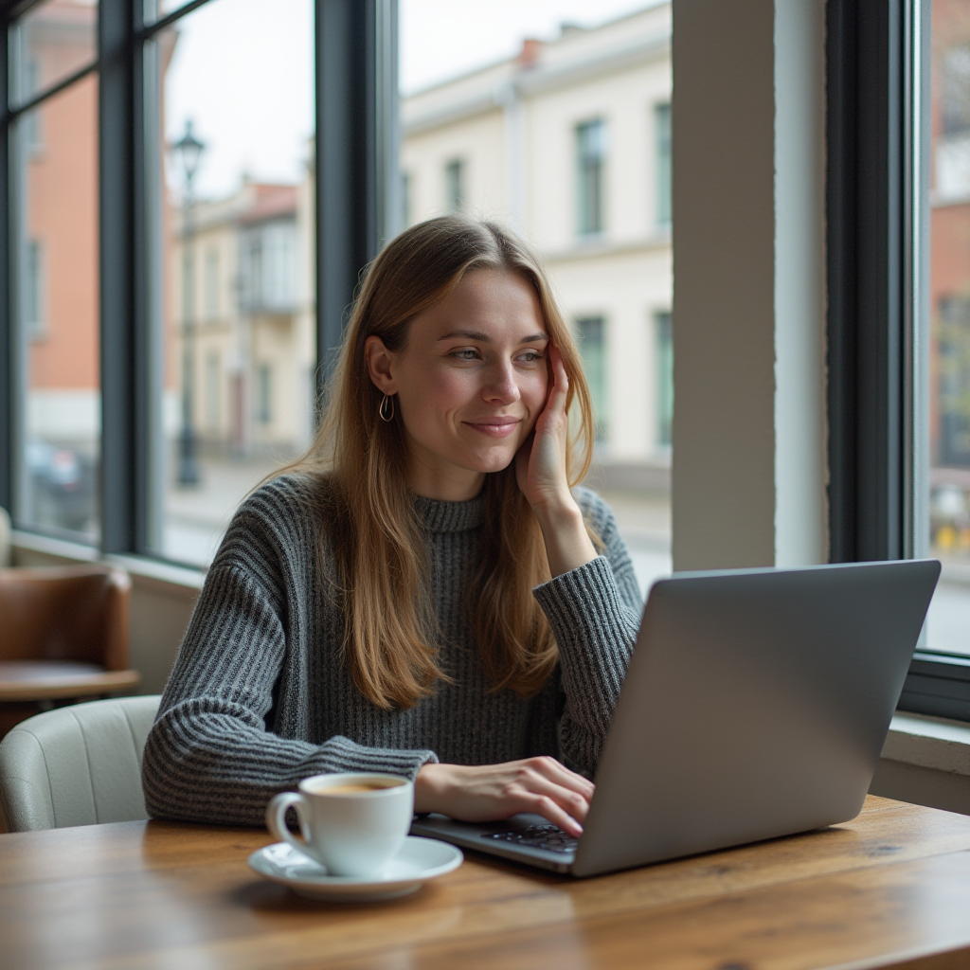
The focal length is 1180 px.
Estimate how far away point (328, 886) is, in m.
0.938
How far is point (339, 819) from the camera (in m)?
0.917
